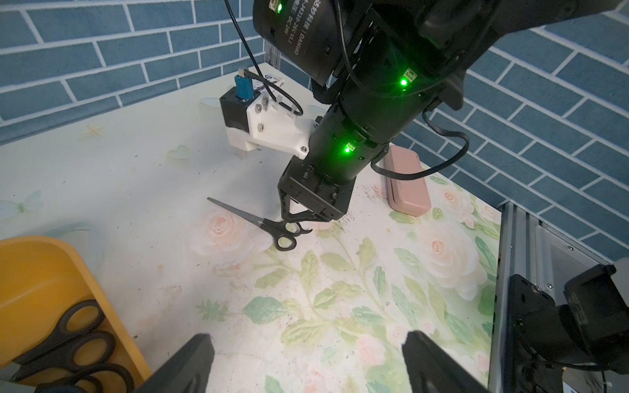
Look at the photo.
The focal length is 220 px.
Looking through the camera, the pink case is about 39 cm away.
